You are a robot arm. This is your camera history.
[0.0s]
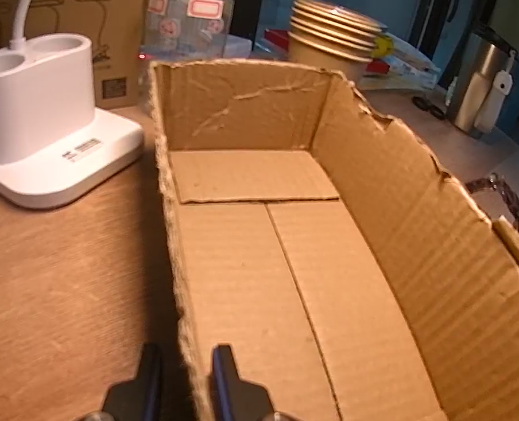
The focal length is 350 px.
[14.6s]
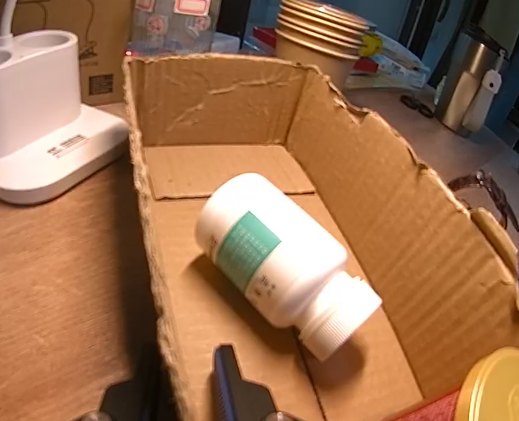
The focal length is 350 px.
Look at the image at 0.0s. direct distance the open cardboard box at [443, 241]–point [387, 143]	0.06 m
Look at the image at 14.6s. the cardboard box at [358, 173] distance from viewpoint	0.19 m
